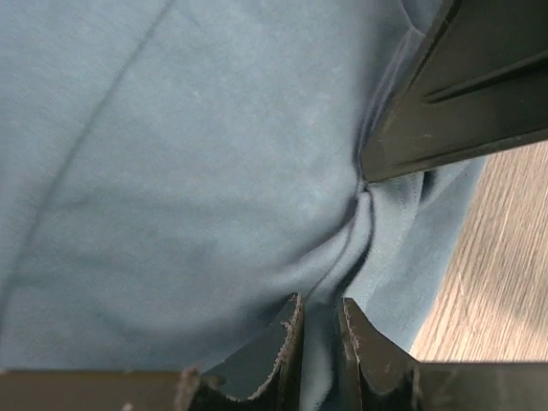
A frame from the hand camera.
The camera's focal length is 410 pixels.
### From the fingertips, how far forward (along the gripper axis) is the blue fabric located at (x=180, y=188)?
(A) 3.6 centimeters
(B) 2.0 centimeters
(B) 2.0 centimeters

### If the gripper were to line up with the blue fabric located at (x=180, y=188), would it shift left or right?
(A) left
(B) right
(A) left

